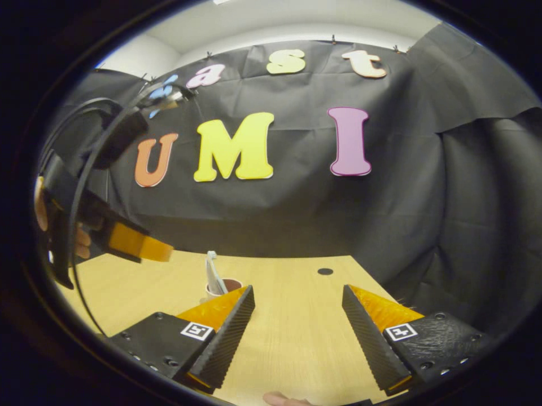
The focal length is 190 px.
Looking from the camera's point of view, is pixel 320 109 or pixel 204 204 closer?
pixel 320 109

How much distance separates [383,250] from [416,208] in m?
0.24

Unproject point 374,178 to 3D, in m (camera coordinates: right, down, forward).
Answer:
(0.373, -0.106, 0.578)

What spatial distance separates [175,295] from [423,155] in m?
1.02

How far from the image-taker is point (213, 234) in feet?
2.44

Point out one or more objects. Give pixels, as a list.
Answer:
- cup [223, 286]

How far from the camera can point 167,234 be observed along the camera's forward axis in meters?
0.78

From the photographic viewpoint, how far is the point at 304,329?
0.28m

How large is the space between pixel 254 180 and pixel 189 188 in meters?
0.31

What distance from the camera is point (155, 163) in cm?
80.9

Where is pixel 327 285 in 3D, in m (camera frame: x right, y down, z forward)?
(0.157, 0.276, 0.465)

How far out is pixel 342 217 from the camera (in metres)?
0.64

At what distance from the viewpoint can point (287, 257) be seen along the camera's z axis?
0.71m

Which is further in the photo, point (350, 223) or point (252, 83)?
point (252, 83)

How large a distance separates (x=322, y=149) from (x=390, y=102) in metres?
0.40

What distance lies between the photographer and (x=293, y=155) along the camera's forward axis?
648 mm

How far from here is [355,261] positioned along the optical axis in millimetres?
599

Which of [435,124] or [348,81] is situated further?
[348,81]
